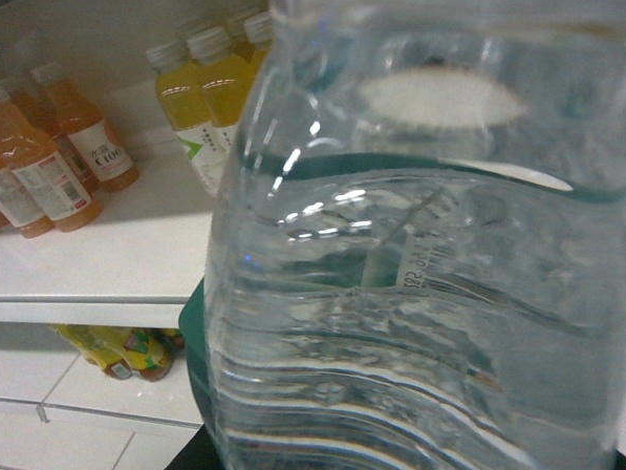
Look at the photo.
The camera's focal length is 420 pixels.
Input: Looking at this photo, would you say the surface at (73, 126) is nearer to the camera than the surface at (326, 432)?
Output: Nope.
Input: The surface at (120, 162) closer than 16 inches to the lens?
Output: Nope.
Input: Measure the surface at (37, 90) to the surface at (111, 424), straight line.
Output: 22 inches.
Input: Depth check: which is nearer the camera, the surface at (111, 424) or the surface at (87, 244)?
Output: The surface at (87, 244).
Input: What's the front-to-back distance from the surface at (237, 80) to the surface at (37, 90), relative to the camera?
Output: 8 inches.
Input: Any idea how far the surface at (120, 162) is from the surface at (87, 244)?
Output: 7 inches.
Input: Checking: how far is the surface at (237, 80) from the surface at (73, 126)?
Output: 14 inches.
